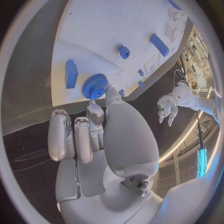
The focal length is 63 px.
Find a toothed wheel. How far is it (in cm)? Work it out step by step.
Location: (95, 87)
Edges: (84, 97), (105, 76)
Span in the image = sqrt((105 - 84)^2 + (97 - 76)^2) = 30 px
Physical span ≈ 5.7 cm
Depth = focal length * physical span / span in the image = 63 * 5.7 / 30 = 12.0 cm
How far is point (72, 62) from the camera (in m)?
0.06
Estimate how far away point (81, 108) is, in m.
0.20
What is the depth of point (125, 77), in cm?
18.3
